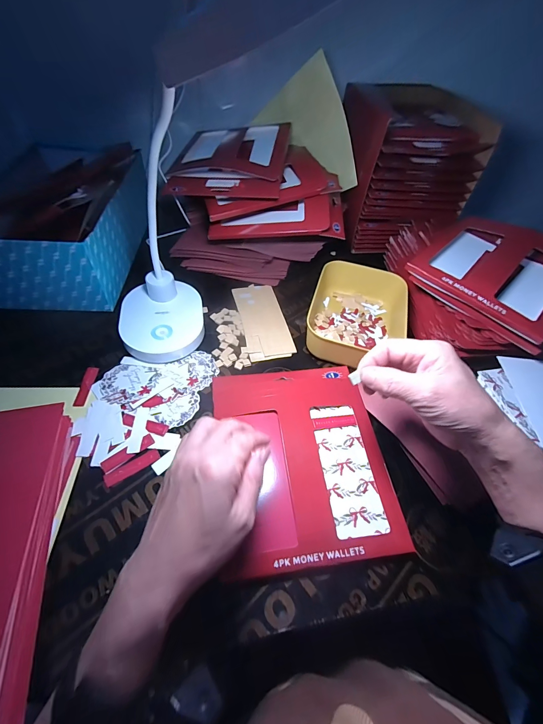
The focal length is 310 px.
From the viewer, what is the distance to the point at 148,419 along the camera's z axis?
39.2 centimetres

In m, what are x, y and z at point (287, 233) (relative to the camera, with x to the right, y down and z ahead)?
(0.028, -0.225, 0.551)

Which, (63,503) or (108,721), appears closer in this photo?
(108,721)

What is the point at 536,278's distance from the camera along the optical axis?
46.5 centimetres

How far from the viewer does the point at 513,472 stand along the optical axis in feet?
0.79

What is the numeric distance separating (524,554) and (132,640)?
0.849 ft

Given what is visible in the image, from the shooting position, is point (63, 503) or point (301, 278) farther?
point (301, 278)

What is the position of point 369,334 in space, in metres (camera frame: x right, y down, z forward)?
(0.157, -0.044, 0.503)

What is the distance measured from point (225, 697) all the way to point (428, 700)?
0.587 feet

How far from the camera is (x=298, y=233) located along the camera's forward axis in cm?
54.1

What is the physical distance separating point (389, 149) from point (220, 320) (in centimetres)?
39.7

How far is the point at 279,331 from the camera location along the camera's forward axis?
49.9 centimetres

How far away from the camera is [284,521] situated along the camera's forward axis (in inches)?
12.45

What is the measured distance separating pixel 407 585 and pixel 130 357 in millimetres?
428

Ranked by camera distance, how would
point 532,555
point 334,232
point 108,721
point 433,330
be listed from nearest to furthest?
1. point 108,721
2. point 532,555
3. point 433,330
4. point 334,232

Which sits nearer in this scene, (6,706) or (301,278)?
(6,706)

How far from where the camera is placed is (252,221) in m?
0.55

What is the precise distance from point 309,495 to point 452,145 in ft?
2.19

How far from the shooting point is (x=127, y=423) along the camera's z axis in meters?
0.38

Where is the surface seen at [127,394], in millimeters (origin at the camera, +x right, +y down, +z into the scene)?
(-186, 42, 405)

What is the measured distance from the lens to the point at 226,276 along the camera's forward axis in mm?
575

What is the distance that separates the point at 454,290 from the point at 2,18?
0.83m

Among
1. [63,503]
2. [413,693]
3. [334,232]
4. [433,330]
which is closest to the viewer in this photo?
[413,693]
